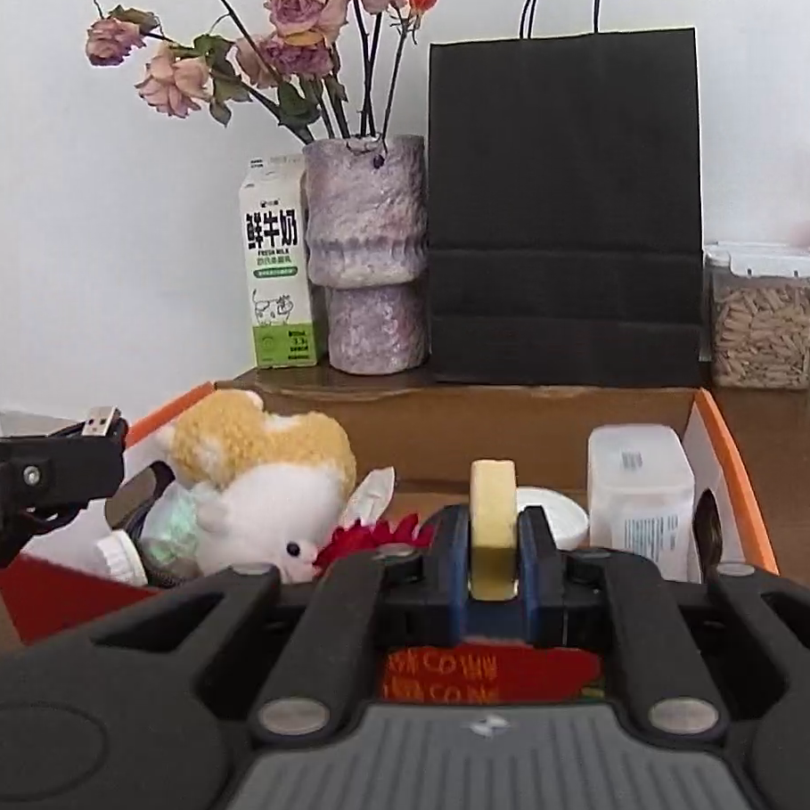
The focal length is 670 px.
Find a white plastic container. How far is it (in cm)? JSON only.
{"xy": [641, 506], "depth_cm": 24.2}
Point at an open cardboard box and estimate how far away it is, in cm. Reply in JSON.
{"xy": [543, 426], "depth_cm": 39.5}
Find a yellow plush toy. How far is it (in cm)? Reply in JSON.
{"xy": [259, 462], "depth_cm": 31.0}
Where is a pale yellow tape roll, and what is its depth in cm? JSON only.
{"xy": [494, 524], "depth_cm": 12.0}
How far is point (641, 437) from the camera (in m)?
0.284
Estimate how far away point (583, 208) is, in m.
0.567
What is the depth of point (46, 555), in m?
0.259
